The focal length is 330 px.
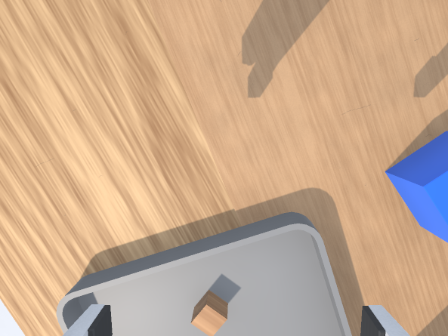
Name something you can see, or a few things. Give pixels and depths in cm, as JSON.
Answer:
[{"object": "cube", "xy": [440, 187], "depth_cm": 19.4}, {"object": "block", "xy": [210, 314], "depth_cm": 24.3}, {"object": "tray", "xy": [246, 278], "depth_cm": 26.0}]

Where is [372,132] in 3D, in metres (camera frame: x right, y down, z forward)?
(0.110, -0.026, 0.241)

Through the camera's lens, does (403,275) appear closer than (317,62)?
No

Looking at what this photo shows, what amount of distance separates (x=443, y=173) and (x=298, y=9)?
143mm

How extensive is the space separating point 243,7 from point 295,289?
8.47 inches

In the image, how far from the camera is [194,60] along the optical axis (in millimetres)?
238

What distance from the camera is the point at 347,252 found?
0.257 metres

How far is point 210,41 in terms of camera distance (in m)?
0.235

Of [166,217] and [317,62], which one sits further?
[166,217]

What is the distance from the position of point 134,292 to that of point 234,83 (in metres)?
0.182

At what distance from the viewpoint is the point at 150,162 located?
0.253m

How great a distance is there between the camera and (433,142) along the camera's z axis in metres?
0.236

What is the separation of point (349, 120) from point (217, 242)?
0.432 feet

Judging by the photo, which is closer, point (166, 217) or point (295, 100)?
point (295, 100)

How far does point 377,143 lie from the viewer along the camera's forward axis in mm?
242

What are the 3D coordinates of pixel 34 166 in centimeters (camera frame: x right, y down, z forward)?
(-14.6, -0.1, 25.7)

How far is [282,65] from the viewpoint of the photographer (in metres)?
0.236

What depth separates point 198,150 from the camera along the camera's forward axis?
250 mm
